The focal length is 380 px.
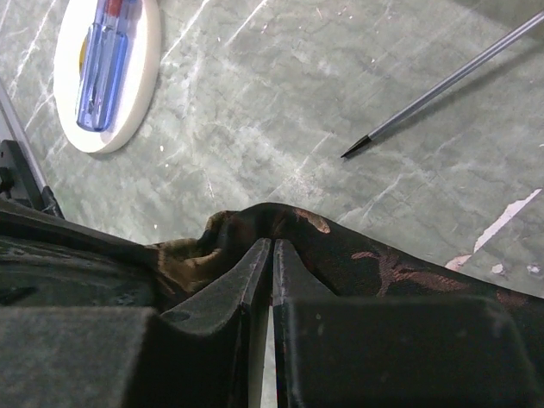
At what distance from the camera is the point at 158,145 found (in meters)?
0.22

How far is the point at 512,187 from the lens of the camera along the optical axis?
0.10 meters

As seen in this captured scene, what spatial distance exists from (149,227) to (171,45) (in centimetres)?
10.4

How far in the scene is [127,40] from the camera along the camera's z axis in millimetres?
213

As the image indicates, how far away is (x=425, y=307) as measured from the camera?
0.109 feet

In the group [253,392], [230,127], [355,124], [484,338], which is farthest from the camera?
[230,127]

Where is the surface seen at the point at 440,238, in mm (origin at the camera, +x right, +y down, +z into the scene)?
(54, 11, 118)

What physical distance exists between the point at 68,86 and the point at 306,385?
0.977 ft

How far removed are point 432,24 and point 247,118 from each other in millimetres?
85

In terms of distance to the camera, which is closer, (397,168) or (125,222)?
(397,168)

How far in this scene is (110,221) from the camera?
25.0 cm

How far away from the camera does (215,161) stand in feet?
0.61

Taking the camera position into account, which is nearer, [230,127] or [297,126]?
[297,126]

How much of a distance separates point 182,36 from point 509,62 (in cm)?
16.0

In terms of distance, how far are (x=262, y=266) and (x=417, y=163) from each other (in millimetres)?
62

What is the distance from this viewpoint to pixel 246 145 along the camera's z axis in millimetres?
173

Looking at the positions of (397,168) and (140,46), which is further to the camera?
(140,46)

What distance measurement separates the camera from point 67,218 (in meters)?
0.29

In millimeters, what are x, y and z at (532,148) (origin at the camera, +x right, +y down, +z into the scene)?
(74, -16, 102)

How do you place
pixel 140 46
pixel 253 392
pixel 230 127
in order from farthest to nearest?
pixel 140 46, pixel 230 127, pixel 253 392

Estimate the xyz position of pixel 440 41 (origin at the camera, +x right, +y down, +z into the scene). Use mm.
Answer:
(55, -53, 118)

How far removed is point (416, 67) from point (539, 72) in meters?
0.04

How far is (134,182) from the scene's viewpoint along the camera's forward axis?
0.759 feet
